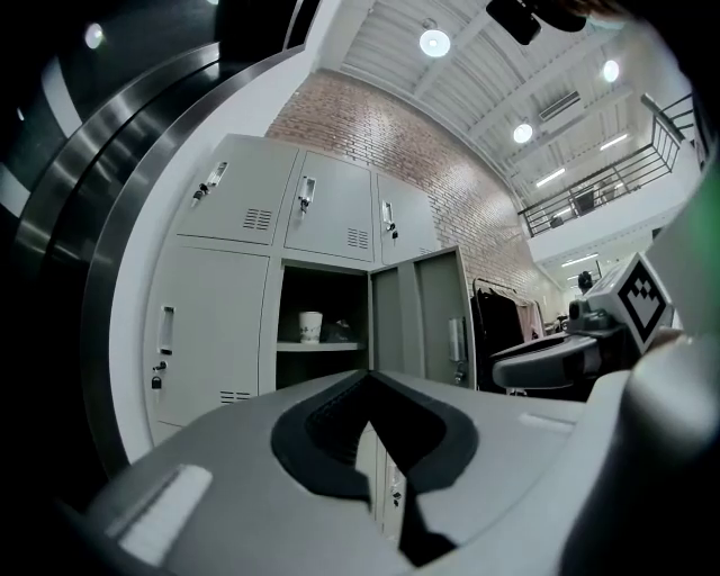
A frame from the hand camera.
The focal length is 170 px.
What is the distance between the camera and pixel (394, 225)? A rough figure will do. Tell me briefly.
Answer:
Estimated at 56 cm.
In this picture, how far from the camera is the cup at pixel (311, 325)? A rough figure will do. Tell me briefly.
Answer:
Its depth is about 46 cm.
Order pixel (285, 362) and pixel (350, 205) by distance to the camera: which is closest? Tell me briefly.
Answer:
I'd say pixel (350, 205).
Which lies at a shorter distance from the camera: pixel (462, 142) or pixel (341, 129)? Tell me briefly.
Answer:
Pixel (341, 129) is in front.
